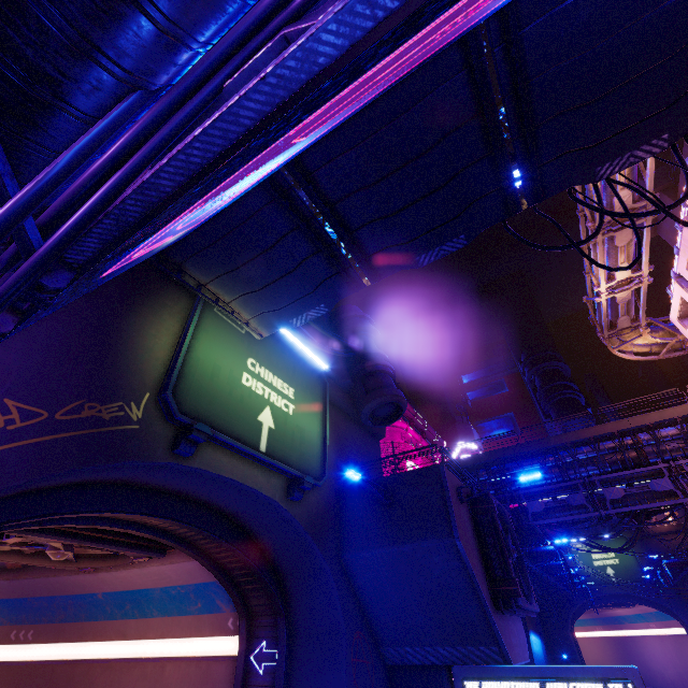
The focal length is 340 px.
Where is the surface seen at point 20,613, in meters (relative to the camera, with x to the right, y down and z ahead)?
(-17.67, 14.73, 18.81)

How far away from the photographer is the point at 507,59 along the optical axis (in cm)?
606

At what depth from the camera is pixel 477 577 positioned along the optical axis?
40.6ft

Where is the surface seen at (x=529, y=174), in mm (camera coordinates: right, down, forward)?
(4102, -3745, 7609)

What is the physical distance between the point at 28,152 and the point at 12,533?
13071mm

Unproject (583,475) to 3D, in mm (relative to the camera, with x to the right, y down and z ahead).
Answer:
(17633, 9708, 25359)

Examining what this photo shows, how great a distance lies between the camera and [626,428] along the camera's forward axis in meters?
23.4

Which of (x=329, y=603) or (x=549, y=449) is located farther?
(x=549, y=449)

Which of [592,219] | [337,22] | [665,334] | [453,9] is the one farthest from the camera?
[665,334]

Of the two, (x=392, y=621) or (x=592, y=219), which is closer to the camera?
(x=392, y=621)

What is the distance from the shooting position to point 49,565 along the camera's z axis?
48.0 feet

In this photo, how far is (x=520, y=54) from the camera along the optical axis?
5.68 metres

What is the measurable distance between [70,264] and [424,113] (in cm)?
650

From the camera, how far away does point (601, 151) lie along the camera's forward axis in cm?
725

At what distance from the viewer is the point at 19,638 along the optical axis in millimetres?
18531

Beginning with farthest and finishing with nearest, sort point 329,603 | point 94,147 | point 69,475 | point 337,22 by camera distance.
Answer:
point 329,603 → point 69,475 → point 94,147 → point 337,22

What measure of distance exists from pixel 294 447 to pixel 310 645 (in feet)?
25.0

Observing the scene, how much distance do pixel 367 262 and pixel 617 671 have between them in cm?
1341

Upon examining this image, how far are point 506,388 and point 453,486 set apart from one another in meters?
71.3

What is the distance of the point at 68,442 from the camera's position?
7543 mm

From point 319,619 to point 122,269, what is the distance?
14.6 metres

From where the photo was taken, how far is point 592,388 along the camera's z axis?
221ft

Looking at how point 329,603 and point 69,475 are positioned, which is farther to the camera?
point 329,603
